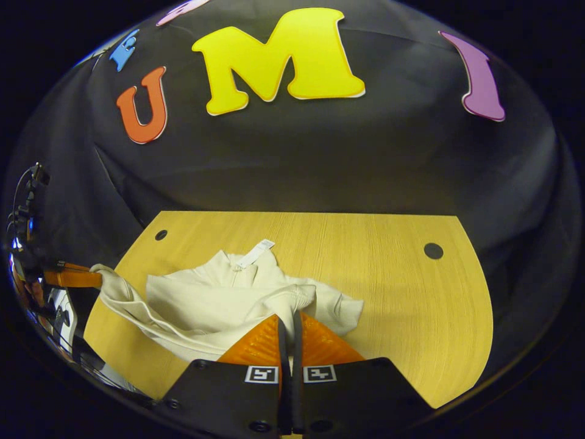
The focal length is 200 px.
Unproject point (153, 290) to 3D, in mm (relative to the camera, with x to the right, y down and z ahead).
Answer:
(-321, 184, 341)

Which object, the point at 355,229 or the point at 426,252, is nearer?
the point at 426,252

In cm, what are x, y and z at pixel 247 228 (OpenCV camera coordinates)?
(-13.1, 2.9, 55.2)

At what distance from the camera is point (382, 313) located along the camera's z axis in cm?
29.5

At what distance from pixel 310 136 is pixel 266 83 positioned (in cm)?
16.4

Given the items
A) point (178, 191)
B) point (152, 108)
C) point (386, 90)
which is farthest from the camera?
point (178, 191)

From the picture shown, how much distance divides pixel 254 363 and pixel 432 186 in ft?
1.71

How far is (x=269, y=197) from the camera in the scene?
536mm

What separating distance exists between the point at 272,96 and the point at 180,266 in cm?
52.2

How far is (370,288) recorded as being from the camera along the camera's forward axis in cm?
34.7

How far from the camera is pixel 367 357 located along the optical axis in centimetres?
23.0

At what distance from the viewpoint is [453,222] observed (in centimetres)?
43.9

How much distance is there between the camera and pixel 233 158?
461 mm

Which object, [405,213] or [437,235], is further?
[405,213]

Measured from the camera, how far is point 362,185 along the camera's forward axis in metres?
0.44

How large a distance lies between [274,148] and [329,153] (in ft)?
0.41

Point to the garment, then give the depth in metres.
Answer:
(216, 305), 0.337 metres

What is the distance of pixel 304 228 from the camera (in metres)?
0.52
